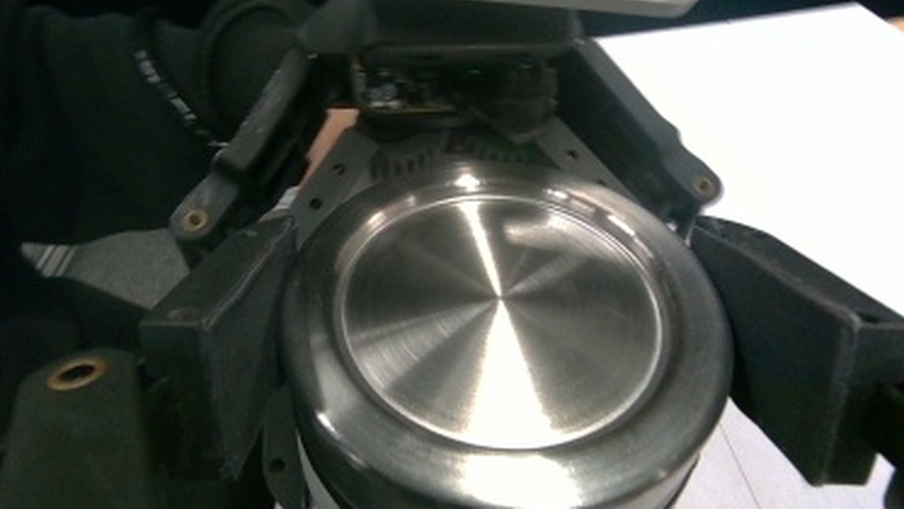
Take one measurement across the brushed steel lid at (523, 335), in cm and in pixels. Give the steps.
Physical size ≈ 6.2 cm
Endpoints: (284, 335), (725, 335)
Apparent size = 725 − 284 = 441 px
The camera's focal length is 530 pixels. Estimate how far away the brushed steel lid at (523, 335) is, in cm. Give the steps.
Depth = focal length × physical size / apparent size = 530 × 6.2 / 441 = 7.5 cm
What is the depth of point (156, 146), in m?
0.270
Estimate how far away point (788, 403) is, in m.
0.072
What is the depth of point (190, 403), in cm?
6.2
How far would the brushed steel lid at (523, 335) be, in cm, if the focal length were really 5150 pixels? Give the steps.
Depth = focal length × physical size / apparent size = 5150 × 6.2 / 441 = 72.4 cm
